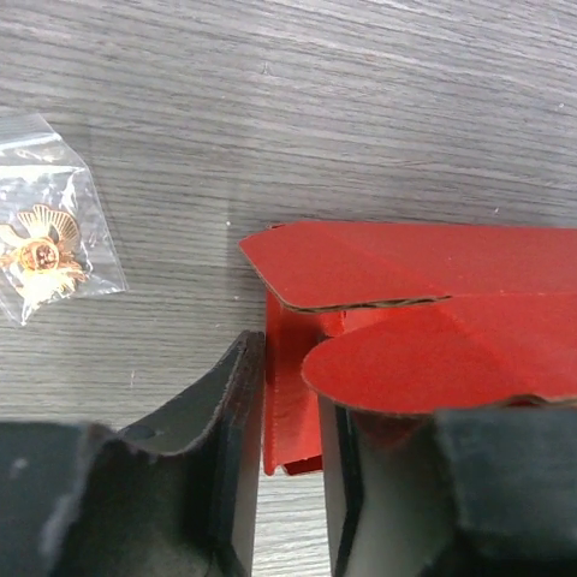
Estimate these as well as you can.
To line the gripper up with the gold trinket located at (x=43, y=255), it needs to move 3.0 inches left.
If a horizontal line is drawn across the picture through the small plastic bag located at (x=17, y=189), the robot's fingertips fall below it.
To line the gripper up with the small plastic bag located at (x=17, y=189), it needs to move 3.2 inches left.
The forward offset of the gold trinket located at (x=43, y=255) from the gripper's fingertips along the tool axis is 0.8 inches.
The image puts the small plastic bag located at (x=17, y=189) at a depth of 5.5 inches.
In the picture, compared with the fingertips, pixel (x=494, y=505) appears lower.
